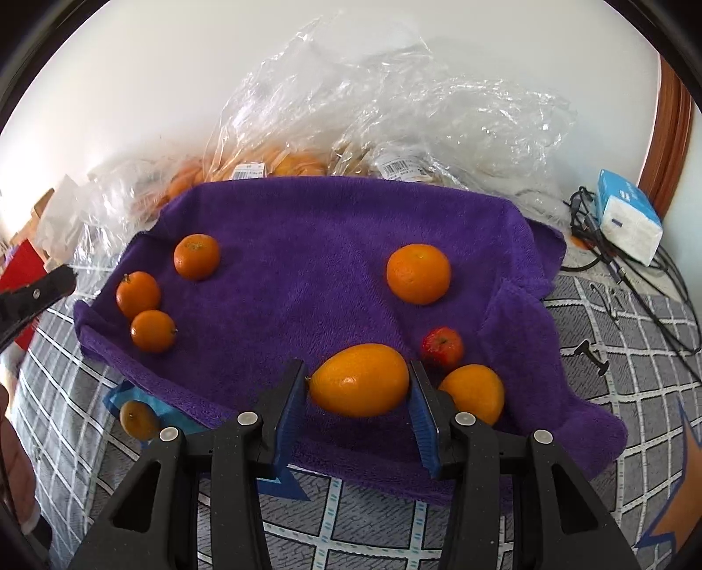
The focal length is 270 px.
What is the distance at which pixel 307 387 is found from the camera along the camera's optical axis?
4.28 inches

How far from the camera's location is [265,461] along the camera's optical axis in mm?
61

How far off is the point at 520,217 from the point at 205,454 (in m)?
0.234

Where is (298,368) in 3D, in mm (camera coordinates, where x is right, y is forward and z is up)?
(-23, 104, -28)

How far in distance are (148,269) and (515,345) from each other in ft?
0.984

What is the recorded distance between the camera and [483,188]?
0.737 feet

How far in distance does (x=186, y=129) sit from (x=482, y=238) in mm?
465

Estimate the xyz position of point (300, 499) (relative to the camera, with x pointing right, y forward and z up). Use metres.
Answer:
(-0.028, 0.105, -0.099)

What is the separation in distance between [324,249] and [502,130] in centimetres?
23.3

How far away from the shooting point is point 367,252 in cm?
20.1

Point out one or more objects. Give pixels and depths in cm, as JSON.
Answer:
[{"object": "purple towel", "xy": [307, 246], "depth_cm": 21.2}]

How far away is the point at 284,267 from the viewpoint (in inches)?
7.82

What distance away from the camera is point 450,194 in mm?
199

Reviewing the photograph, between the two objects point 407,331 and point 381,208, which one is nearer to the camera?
point 407,331

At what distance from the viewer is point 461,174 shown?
0.222 metres

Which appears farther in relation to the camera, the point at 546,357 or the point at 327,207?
the point at 327,207

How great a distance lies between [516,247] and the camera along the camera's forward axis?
16.4cm

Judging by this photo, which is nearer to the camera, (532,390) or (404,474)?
(404,474)
